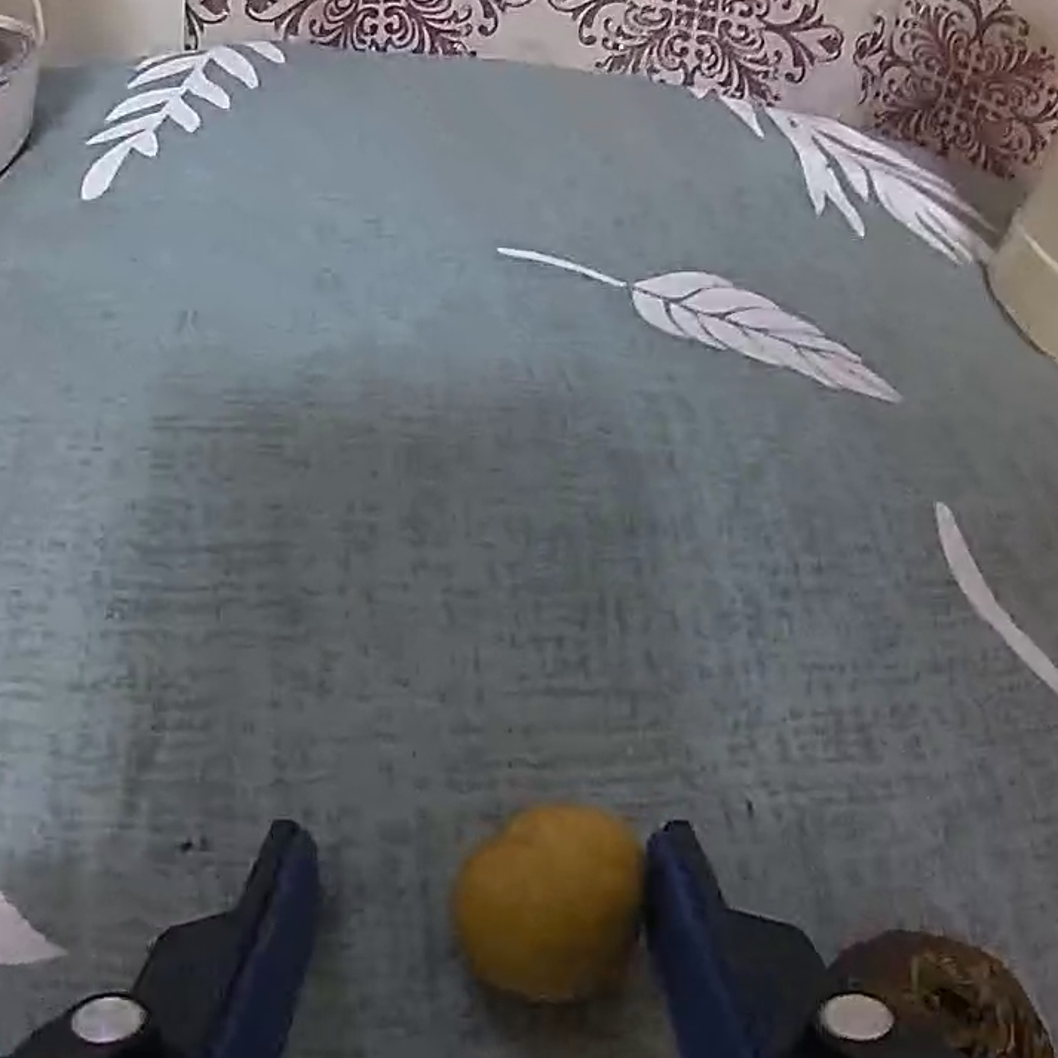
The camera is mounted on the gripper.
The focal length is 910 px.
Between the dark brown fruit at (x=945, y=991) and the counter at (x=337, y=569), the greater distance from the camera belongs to the counter.
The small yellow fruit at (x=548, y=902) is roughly 2.4 centimeters across.
